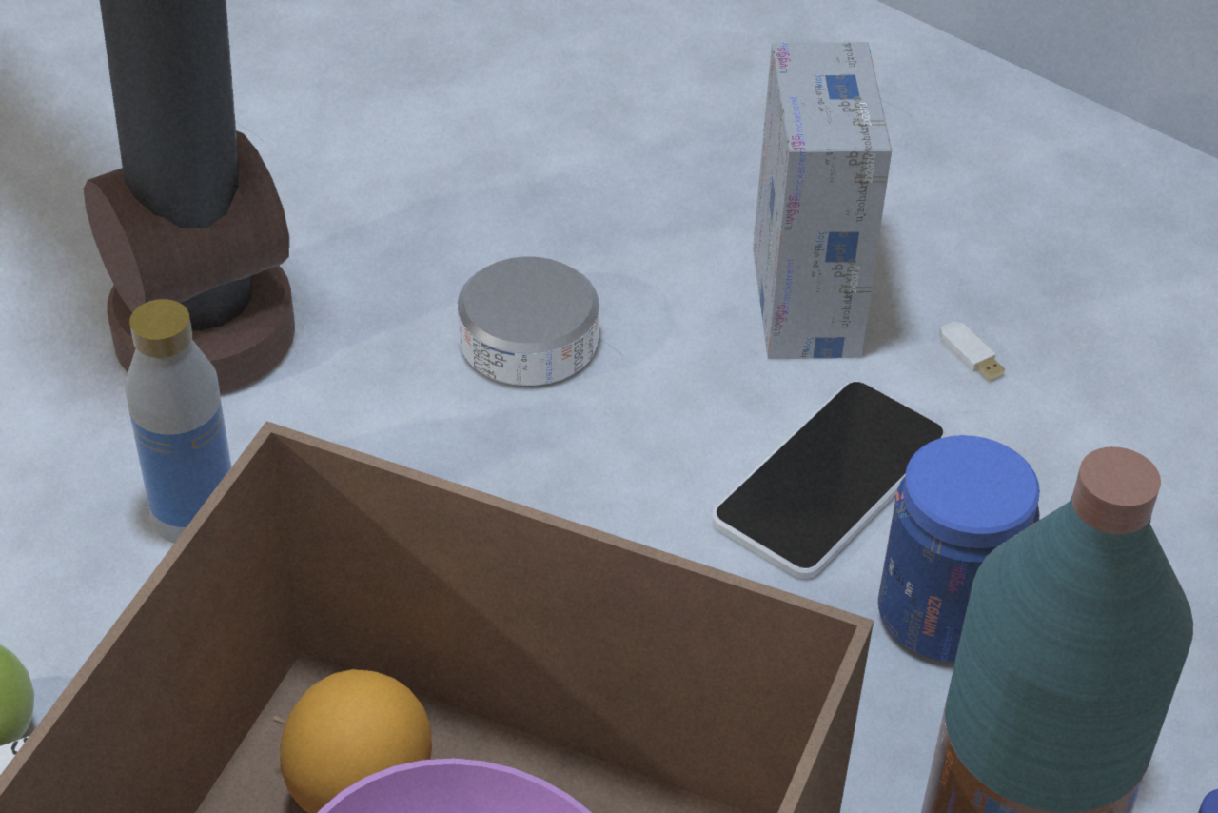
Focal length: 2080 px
Prompt: For the log: distance between the jar located at (950, 536) and the bottle located at (174, 416)?
[A] 32.3 inches
[B] 15.8 inches
Response: B

Prompt: For the log: distance between the plug located at (971, 349) and the point at (944, 526)?
[A] 10.0 inches
[B] 6.5 inches
[C] 4.3 inches
Response: A

Prompt: For the log: distance between the point at (548, 272) and the point at (1099, 163)?
[A] 15.9 inches
[B] 7.9 inches
[C] 32.0 inches
[D] 3.9 inches
Response: A

Prompt: For the log: distance between the point at (166, 479) and the point at (159, 504)?
Response: 1.0 inches

Prompt: For the log: distance between the point at (642, 704) and the point at (114, 303)?
[A] 24.4 inches
[B] 12.1 inches
[C] 17.2 inches
Response: C

Prompt: From this vantage point, how far off is the bottle located at (174, 416)?
[A] 85.8 inches
[B] 42.4 inches
Response: B

Prompt: How far does the camera sit from the plug located at (971, 349)?
[A] 94.0 inches
[B] 49.6 inches
[C] 337.4 inches
[D] 178.1 inches
Response: B

